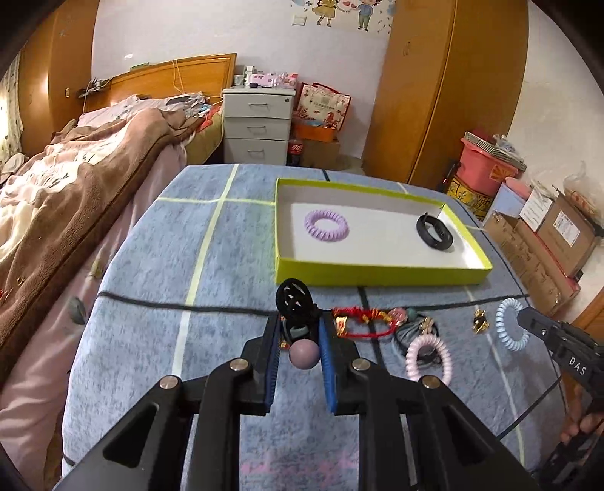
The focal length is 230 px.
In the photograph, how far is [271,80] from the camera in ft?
3.777

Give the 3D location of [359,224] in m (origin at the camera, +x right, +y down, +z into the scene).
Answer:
(0.078, -0.046, 0.290)

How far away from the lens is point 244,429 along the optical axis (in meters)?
0.119

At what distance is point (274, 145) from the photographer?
1.227m

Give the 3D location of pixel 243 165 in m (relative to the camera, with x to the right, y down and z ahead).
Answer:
(-0.096, -0.163, 0.371)

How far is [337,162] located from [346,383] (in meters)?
1.876

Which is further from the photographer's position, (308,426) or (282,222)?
(282,222)

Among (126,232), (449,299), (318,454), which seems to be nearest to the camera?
(318,454)

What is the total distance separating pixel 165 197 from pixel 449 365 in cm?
38.6

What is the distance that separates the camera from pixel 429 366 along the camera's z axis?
0.529 ft

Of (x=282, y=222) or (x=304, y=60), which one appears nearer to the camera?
(x=282, y=222)

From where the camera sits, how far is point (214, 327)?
167 mm

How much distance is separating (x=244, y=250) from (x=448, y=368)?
224mm

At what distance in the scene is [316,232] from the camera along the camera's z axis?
0.255 meters

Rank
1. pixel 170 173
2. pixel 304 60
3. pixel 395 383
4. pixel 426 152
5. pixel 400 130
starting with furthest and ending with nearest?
pixel 304 60 → pixel 400 130 → pixel 426 152 → pixel 170 173 → pixel 395 383

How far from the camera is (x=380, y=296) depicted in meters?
0.212

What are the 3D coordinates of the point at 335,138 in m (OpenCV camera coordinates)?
(0.271, -0.886, 1.515)

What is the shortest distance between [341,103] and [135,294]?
1611 mm

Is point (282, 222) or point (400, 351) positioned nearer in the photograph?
point (400, 351)

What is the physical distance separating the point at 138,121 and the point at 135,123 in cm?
1.5

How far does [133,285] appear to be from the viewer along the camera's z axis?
0.176m

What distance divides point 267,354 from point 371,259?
19.2 cm

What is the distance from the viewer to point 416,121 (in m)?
0.882
